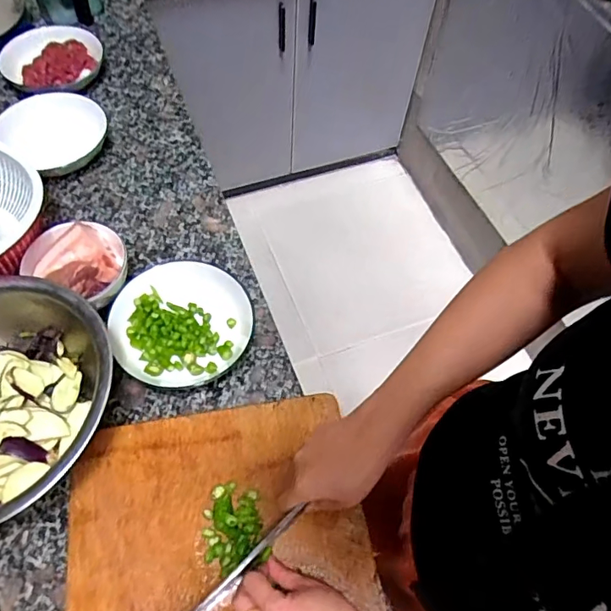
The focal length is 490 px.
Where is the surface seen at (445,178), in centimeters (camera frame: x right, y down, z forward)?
(48.5, -43.8, 173.0)

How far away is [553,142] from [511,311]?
92.6cm

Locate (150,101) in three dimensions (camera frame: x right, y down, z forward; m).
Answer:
(-0.265, -0.348, 0.836)

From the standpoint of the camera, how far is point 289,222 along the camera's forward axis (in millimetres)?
1659

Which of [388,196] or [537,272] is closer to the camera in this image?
[537,272]

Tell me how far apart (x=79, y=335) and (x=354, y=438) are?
0.354 metres

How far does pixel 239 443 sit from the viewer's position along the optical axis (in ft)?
1.729

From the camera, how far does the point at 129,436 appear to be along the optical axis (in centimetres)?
52.3

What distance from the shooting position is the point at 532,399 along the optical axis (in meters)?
0.272

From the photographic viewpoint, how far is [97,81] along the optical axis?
851 millimetres

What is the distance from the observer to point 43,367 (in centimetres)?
54.2

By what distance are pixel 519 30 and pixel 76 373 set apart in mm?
1138

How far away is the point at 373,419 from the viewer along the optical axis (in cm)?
40.4

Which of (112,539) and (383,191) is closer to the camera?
(112,539)

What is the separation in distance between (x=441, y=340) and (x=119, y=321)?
397 mm

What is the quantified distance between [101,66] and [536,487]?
3.028 ft

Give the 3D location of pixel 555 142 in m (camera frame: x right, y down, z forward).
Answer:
(0.551, -0.359, 1.109)

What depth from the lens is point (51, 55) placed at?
83.3cm

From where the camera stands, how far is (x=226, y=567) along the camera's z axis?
0.457 metres

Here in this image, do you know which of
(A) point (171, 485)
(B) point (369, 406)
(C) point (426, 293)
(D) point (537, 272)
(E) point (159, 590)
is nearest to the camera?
(D) point (537, 272)

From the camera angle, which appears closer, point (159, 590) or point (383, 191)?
point (159, 590)

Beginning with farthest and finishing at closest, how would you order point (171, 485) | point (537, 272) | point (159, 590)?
point (171, 485) → point (159, 590) → point (537, 272)

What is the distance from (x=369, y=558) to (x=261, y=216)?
130.3 centimetres
